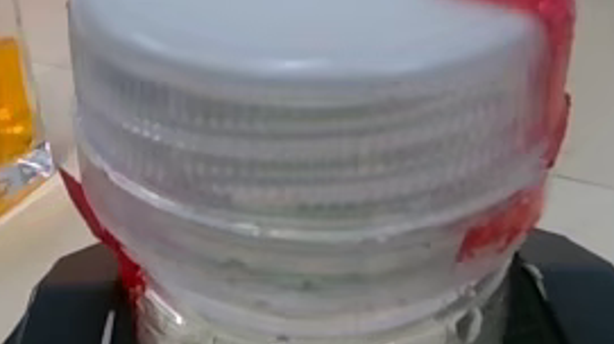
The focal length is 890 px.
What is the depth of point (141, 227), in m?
0.066
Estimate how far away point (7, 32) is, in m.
0.369
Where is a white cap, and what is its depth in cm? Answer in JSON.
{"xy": [307, 116], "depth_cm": 5.7}
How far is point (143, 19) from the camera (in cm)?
6.1
